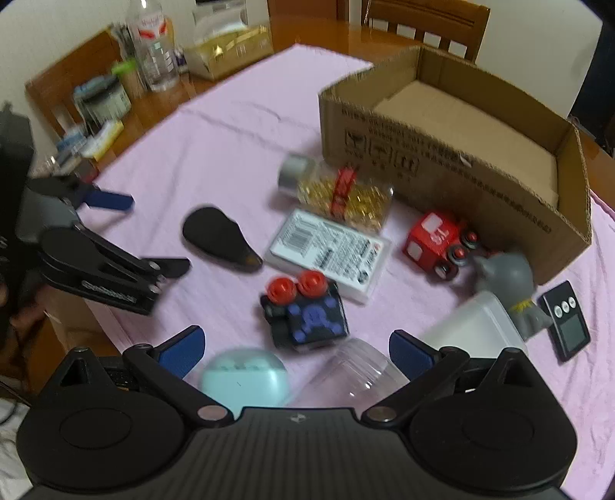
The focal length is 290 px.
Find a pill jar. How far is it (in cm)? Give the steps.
Location: (338, 192)
Endpoints: (280, 169), (388, 210)
Span in pixels = √((388 - 280)² + (210 - 169)²) = 116 px
Real span ≈ 9.0 cm
Distance from the camera = focal length · real span / span in pixels = 290 · 9.0 / 116 = 22.5 cm
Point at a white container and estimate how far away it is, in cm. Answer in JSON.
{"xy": [468, 327], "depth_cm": 15.1}
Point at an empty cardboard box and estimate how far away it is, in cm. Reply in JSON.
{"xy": [461, 153], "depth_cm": 16.4}
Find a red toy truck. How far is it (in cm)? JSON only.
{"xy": [438, 242], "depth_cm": 19.2}
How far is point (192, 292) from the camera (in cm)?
21.6
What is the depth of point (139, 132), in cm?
33.8
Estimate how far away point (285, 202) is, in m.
0.251
